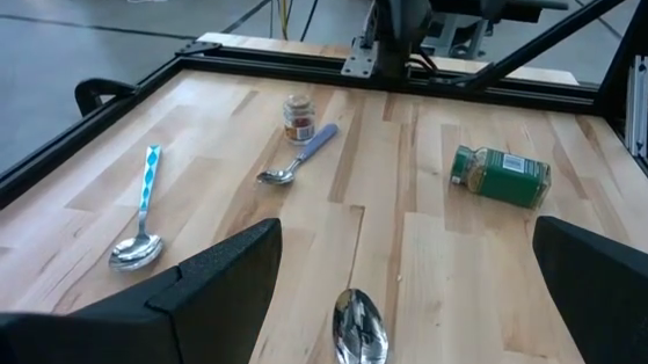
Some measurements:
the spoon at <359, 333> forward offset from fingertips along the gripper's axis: 12 cm
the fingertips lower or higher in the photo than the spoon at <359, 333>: higher
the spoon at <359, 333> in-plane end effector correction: 2 cm left, 16 cm down
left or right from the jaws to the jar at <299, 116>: left
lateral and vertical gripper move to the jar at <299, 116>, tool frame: 11 cm left, 5 cm down
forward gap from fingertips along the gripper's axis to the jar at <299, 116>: 38 cm
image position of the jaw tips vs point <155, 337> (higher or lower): higher
